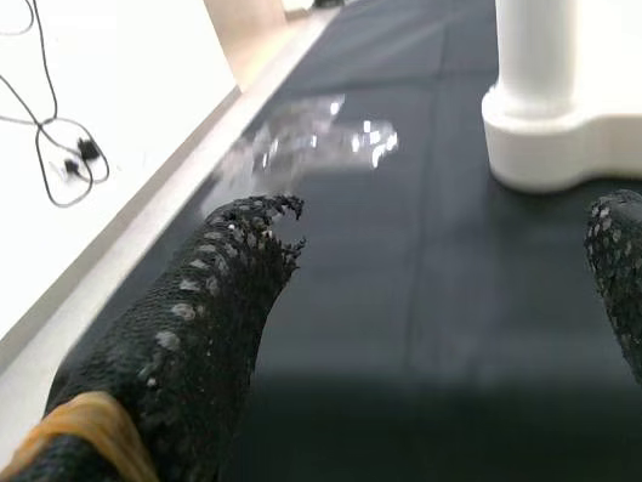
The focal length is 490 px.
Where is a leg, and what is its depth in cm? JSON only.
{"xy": [534, 7], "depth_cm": 24.8}
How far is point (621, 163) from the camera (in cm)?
27.8
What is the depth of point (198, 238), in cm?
8.0
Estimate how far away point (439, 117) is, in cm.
40.6
